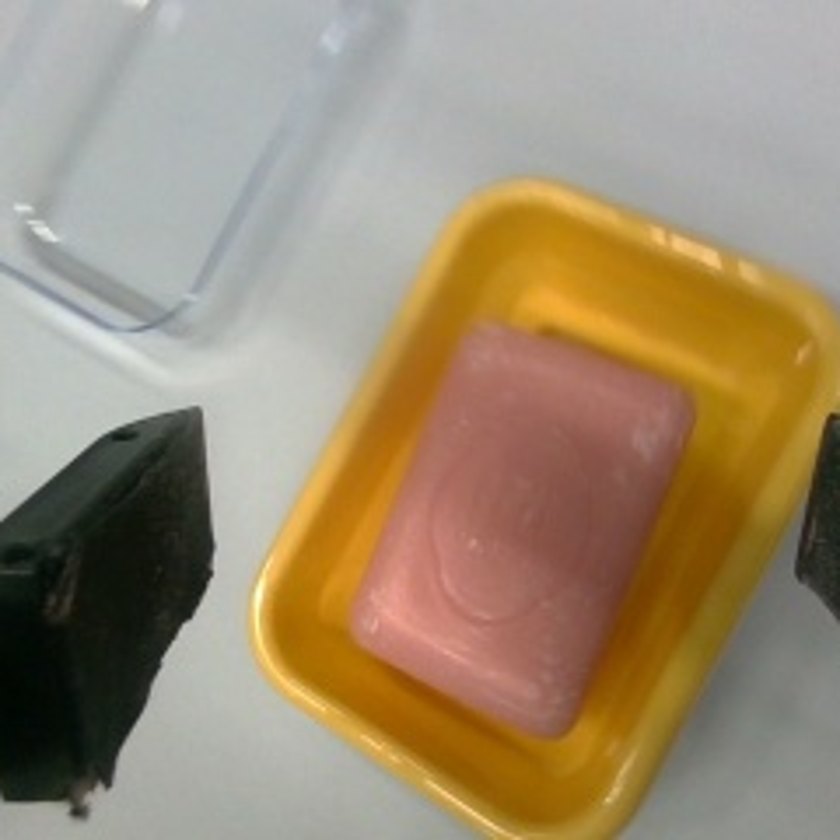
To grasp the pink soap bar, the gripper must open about 0.049 metres.
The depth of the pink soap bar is 0.154 metres.
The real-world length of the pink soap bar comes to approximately 0.075 metres.
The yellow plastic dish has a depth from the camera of 0.185 metres.
